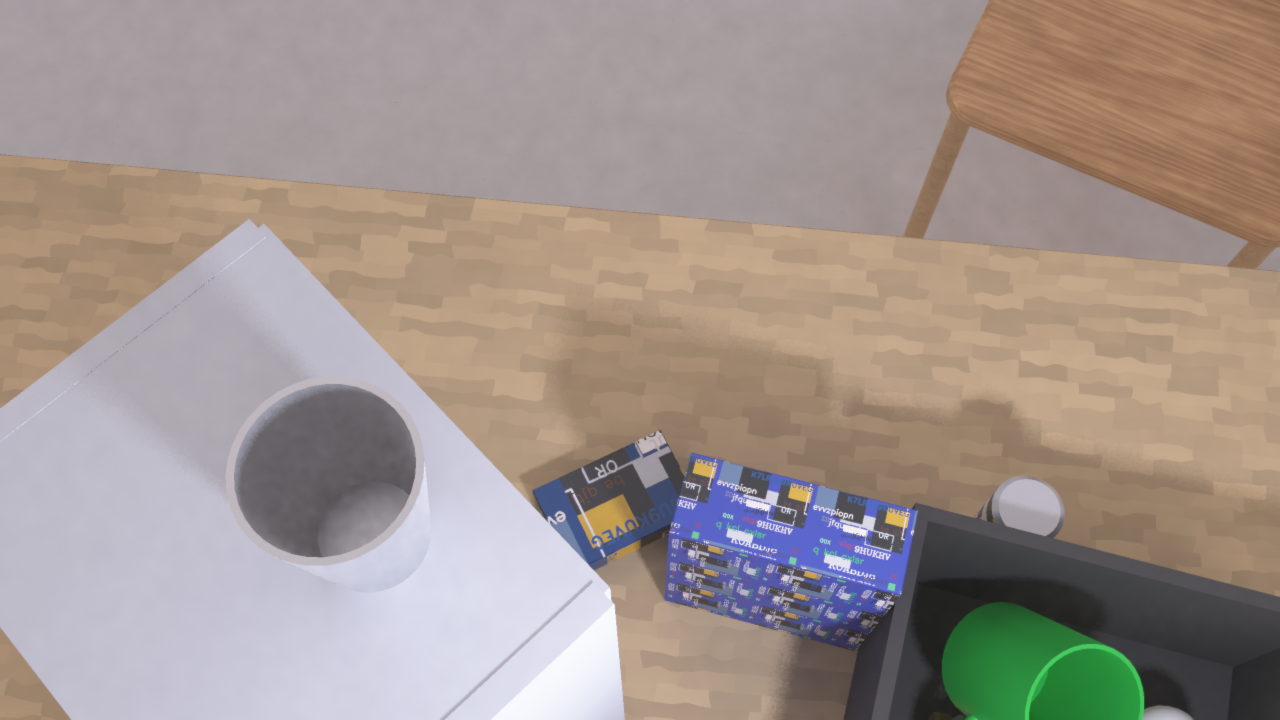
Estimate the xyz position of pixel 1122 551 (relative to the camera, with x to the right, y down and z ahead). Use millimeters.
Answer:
(397, 157, 1110)

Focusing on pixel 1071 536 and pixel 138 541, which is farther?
pixel 1071 536

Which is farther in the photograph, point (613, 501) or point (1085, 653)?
point (613, 501)

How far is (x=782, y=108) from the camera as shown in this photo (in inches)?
84.19

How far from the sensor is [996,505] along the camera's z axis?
988 millimetres

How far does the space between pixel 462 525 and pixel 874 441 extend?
0.641 m

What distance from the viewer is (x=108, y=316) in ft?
3.909

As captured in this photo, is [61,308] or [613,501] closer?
[613,501]

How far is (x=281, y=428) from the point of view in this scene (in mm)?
506

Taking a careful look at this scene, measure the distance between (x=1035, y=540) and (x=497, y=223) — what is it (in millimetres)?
555

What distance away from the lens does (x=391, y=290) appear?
1.201 metres

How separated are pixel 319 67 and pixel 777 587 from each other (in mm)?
1498

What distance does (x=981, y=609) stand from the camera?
98.5cm

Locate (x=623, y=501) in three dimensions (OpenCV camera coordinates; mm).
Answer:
(-13, 115, 1097)

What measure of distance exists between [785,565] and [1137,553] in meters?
0.379

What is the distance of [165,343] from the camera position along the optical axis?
23.57 inches

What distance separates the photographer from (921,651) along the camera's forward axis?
1076 mm
